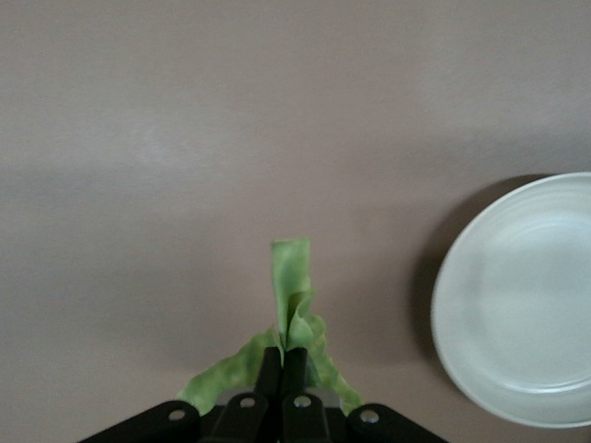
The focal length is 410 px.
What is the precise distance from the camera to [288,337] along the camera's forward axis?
153 millimetres

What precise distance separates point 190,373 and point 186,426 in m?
0.253

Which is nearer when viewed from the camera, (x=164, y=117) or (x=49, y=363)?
(x=164, y=117)

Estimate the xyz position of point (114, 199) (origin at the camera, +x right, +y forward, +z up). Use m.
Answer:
(-0.141, 0.321, 0.017)

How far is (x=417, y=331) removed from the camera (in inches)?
12.64

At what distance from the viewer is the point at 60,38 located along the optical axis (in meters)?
0.304

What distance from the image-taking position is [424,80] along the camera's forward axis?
289 mm

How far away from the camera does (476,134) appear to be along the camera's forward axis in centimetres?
29.2

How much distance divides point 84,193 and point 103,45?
112 millimetres

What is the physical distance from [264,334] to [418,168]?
19.3 cm

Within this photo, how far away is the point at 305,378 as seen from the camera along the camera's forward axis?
0.448 ft

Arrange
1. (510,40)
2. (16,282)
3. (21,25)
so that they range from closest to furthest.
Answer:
1. (510,40)
2. (21,25)
3. (16,282)

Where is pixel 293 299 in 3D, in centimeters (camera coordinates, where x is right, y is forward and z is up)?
(-0.1, 15.5, -3.0)

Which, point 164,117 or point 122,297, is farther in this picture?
point 122,297

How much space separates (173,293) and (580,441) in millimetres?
362

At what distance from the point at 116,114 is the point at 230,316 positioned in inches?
7.02

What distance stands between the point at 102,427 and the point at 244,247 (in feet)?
0.694

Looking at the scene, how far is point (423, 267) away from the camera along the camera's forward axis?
1.023ft

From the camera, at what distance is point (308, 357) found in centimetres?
15.1

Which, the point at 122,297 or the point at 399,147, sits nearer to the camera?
the point at 399,147

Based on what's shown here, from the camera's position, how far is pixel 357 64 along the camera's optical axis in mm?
290

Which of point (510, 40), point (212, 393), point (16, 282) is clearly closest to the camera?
point (212, 393)

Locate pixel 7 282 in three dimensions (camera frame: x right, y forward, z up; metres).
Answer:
(-0.238, 0.340, -0.051)
